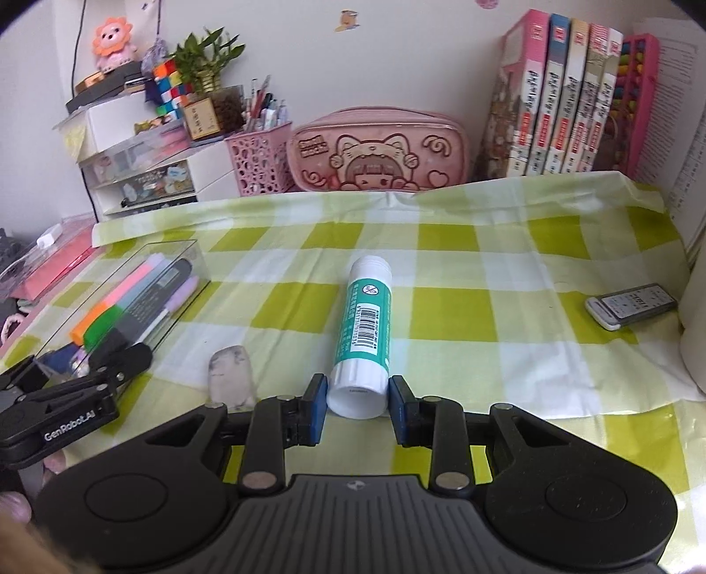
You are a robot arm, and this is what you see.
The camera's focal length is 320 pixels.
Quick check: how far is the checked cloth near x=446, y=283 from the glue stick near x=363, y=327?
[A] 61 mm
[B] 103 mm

B

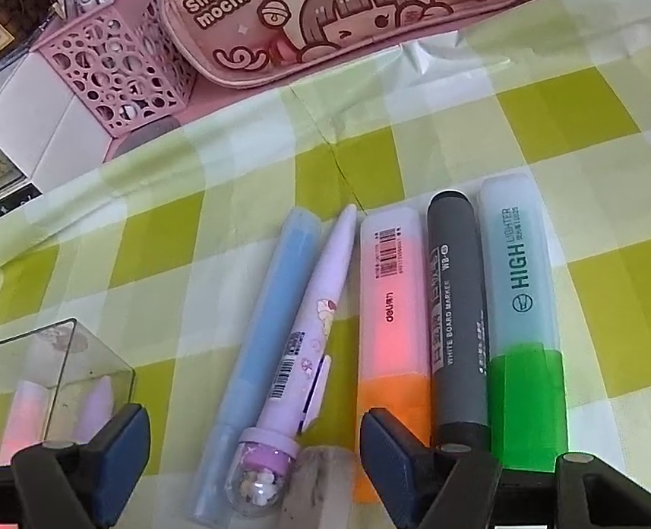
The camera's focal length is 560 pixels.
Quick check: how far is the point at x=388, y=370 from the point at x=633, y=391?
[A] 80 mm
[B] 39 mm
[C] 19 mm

A

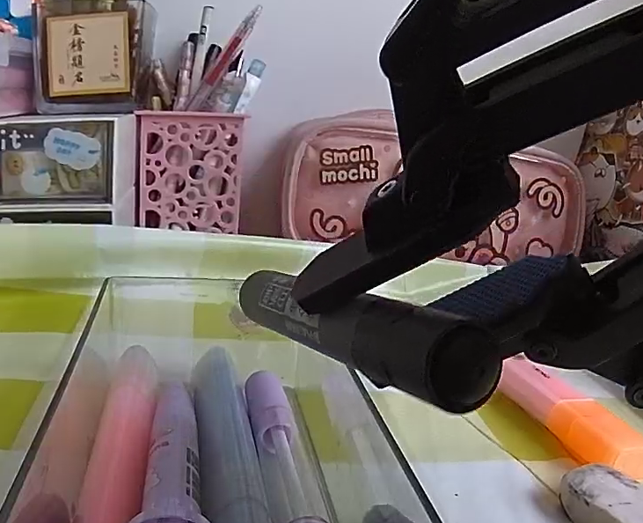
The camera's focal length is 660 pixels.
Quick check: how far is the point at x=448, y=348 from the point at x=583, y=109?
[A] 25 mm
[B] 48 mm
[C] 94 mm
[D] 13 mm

B

